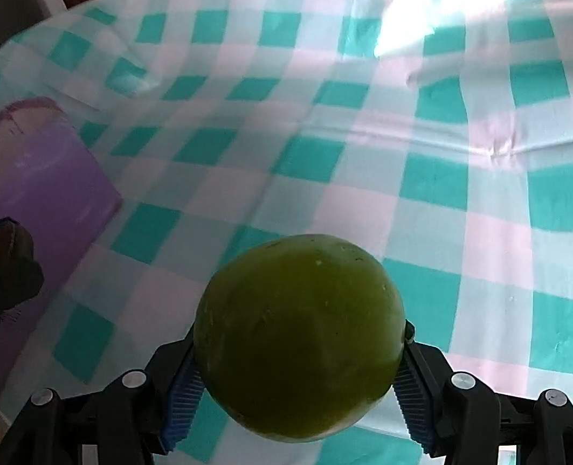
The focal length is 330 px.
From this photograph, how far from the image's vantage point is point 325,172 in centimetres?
27.8

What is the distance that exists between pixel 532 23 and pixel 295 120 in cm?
30.7

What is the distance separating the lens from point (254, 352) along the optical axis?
0.07m

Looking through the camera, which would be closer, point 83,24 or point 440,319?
point 440,319

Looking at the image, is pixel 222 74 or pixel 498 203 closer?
pixel 498 203

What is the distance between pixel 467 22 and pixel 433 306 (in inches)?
13.97

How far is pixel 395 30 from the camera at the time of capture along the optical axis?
1.141ft

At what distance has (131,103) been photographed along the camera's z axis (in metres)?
0.44

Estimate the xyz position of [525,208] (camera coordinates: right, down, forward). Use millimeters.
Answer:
(193, -20, 217)

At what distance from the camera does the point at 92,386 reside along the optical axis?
199 millimetres

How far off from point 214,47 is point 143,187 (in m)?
0.26

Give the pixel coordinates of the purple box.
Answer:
(33, 183)

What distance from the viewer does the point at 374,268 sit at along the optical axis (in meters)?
0.09

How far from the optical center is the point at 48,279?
24.4 cm

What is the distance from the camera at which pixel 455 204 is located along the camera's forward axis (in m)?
0.23

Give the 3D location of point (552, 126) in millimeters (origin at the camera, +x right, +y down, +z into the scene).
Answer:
(219, -88, 198)

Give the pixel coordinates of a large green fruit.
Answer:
(300, 339)

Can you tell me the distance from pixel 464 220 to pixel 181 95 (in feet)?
1.26
